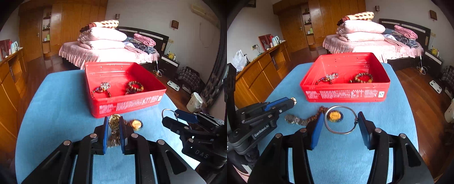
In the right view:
What's the depth of the blue tabletop at [397, 106] in this frame, in inches? Digits only.
8.5
What's the depth of the red tin box at [347, 94] in this frame, in inches? Digits only.
9.0
What's the depth of the yellow oval pendant at [335, 116] in this frame, in inches? Digits only.
8.4
What's the depth of the spot at [286, 48] in this frame, in inches? Digits only.
69.0
What's the depth of the spot at [326, 166] in this frame, in inches? Digits only.
5.1
